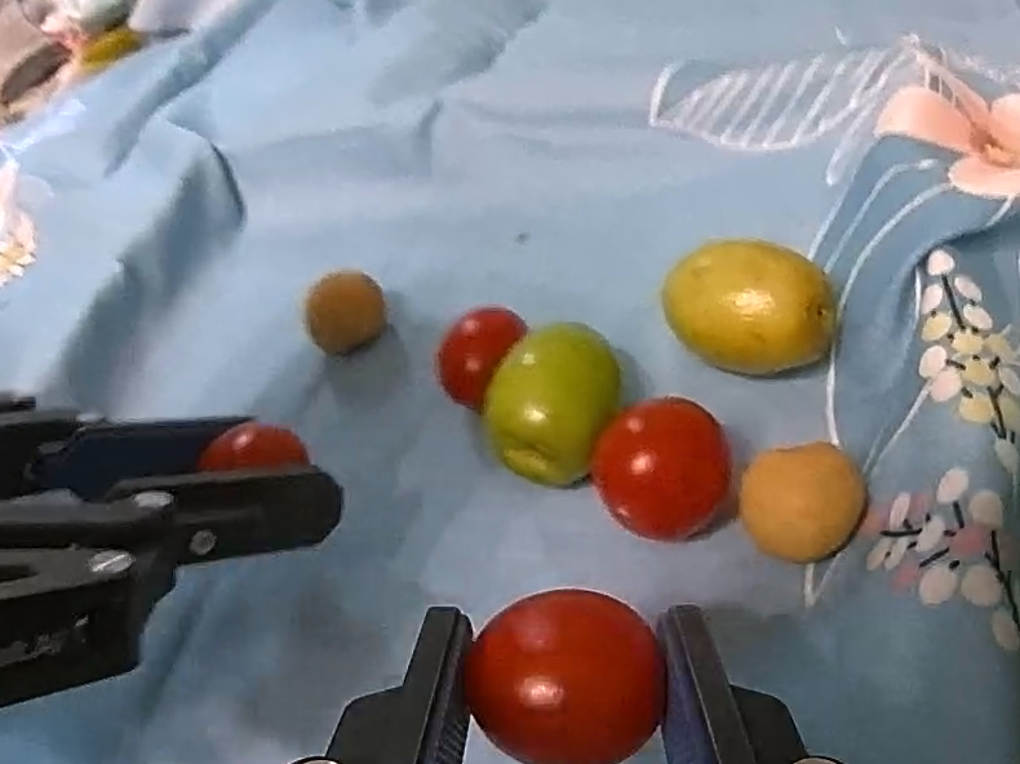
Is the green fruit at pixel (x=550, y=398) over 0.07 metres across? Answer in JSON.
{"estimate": false}

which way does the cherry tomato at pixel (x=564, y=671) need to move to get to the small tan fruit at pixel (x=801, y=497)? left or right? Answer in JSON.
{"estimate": "right"}

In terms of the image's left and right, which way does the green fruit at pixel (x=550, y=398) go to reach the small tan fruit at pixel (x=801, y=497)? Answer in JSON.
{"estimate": "right"}

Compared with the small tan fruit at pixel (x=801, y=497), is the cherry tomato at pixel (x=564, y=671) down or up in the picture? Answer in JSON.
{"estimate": "down"}

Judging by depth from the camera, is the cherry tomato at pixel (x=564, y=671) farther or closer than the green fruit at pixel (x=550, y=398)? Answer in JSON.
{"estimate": "closer"}

